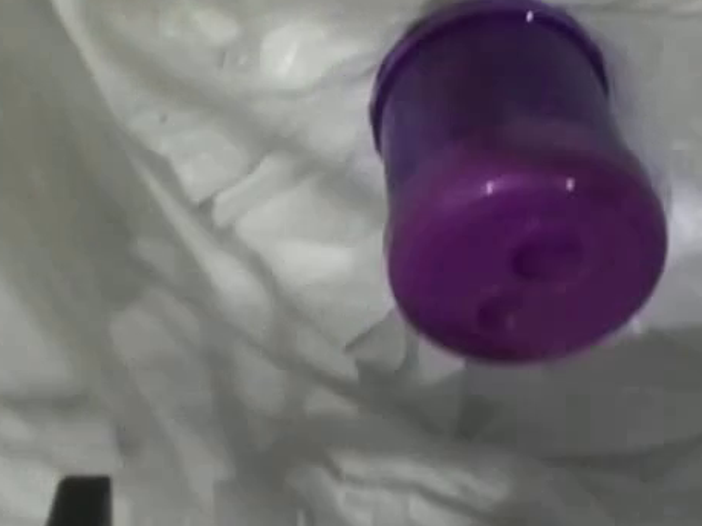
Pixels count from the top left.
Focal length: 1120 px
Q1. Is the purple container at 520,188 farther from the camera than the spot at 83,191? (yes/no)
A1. No.

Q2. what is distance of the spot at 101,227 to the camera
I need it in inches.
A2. 9.3 in.

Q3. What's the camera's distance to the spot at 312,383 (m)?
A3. 0.262 m.

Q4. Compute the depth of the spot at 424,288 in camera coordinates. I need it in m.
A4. 0.194 m.

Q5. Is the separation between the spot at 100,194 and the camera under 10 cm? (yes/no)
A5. No.

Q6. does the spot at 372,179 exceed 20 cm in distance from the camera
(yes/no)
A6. Yes.

